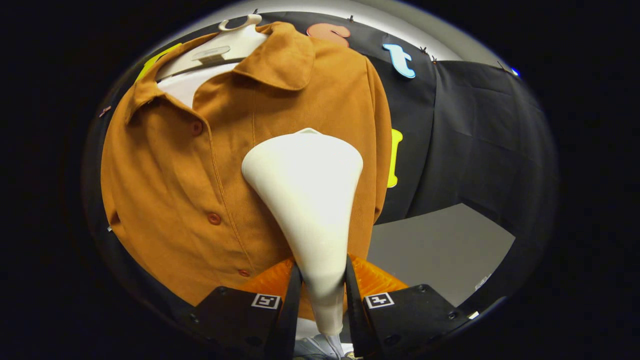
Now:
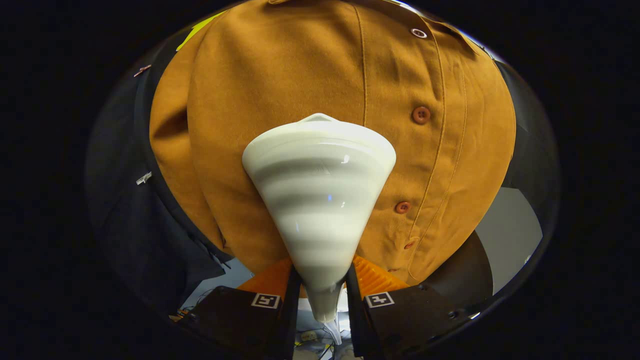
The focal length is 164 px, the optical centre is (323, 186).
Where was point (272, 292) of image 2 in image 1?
on the gripper
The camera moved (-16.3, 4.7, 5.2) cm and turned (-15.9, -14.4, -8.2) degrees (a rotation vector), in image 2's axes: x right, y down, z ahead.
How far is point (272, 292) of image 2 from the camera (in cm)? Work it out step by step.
Same point in image 1: it moves with the camera, so can't triangulate
Depth ≈ 7.5 cm
